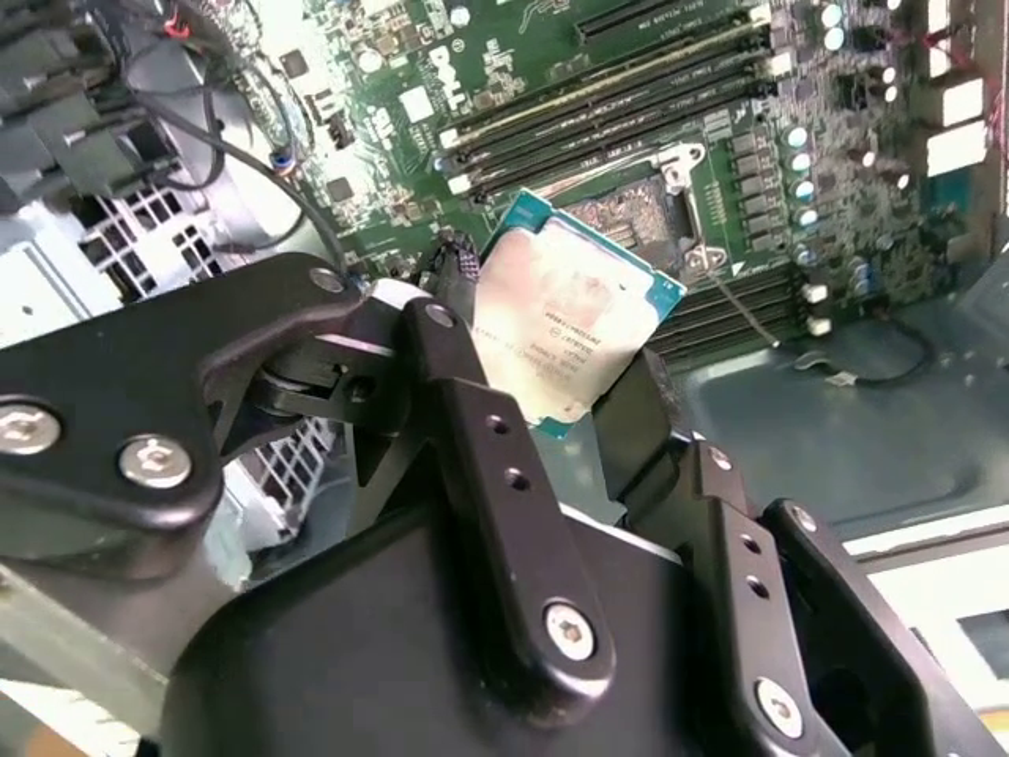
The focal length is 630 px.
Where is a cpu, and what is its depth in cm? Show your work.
Pixel: (576, 308)
Opposite edges: (478, 274), (626, 367)
Size in the image = sqrt((626 - 478)^2 + (367 - 274)^2) = 175 px
Actual size ≈ 4.4 cm
Depth = focal length * actual size / size in the image = 630 * 4.4 / 175 = 15.8 cm
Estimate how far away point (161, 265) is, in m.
0.298
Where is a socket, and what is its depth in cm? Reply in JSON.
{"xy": [629, 205], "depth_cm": 31.1}
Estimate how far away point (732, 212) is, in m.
0.313
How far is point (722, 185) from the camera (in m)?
0.306
